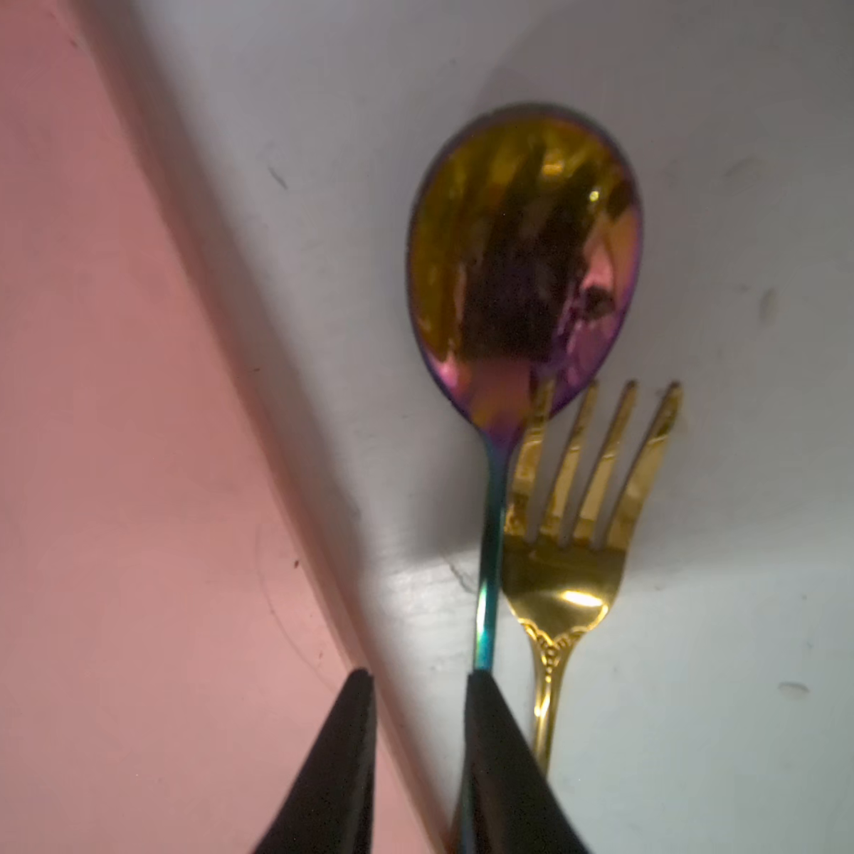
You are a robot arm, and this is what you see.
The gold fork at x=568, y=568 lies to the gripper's right.
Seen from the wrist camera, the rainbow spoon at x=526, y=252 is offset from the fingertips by 1.7 centimeters to the right.
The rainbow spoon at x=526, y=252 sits 7.7 centimeters from the camera.
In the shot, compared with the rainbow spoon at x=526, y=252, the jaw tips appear lower.
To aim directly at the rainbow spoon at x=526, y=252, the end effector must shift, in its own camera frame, up.
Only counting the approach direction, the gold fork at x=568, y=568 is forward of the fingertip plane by 2.0 centimeters.
